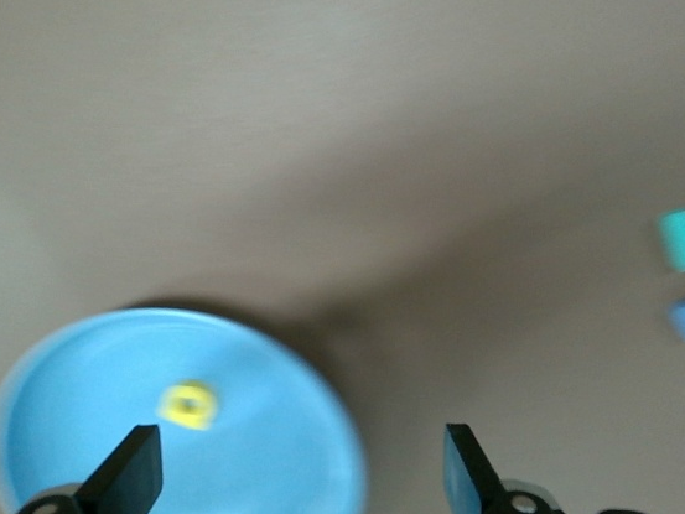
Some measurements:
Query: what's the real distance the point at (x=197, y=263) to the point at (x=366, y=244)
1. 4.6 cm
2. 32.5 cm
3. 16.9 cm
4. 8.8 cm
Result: 4
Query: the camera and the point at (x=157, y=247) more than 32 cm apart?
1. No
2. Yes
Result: 1
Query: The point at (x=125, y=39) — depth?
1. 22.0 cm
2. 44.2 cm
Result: 1
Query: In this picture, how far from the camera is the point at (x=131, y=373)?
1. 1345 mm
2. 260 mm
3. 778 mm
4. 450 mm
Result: 2
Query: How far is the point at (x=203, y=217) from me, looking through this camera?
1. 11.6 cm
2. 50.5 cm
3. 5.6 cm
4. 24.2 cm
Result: 4
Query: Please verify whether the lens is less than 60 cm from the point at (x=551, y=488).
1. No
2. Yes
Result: 2
